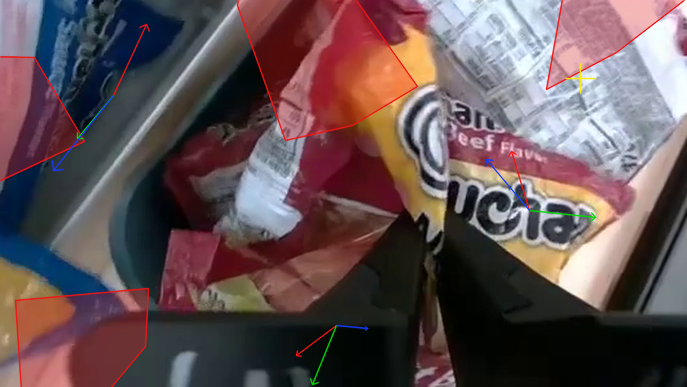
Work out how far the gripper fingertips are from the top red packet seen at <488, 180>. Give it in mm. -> around 20 millimetres
